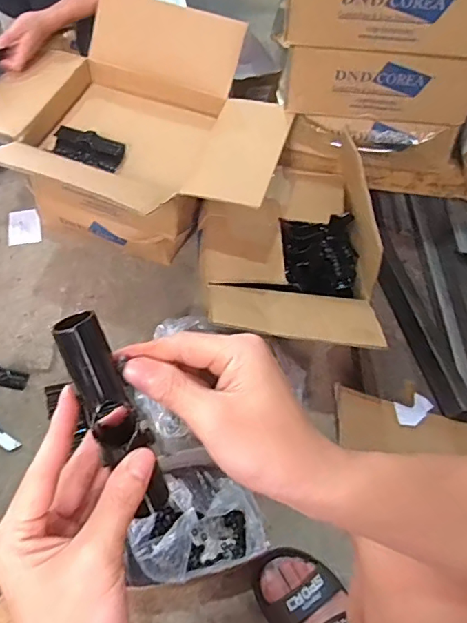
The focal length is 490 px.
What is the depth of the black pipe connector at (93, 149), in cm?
91.4
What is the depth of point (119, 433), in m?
0.291
